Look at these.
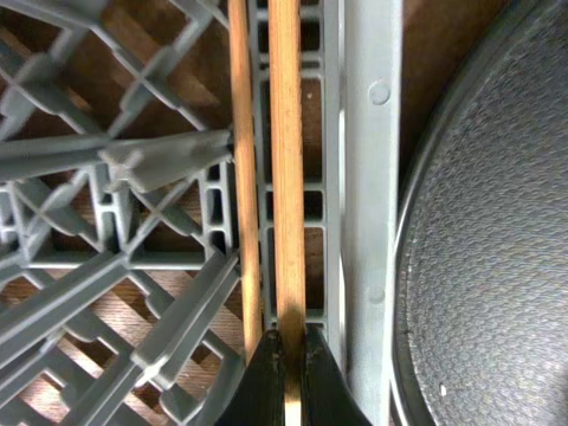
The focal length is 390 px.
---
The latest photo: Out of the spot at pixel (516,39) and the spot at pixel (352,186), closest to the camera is the spot at pixel (352,186).
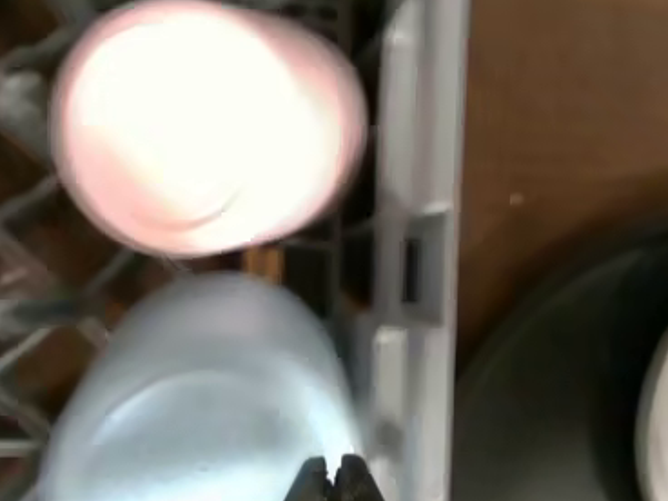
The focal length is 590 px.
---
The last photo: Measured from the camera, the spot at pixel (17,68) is 0.222 m away.
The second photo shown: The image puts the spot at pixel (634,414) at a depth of 0.270 m.
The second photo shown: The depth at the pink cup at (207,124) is 0.131 m.
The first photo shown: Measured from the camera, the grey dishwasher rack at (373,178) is 0.072 m away.
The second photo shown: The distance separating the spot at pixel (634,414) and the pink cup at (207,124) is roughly 0.242 m.
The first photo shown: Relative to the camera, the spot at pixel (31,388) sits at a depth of 0.208 m.
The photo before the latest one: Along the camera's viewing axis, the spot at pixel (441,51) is 0.155 m out.
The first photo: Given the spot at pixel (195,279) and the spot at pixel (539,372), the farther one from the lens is the spot at pixel (539,372).
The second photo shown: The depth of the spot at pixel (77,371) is 0.223 m.
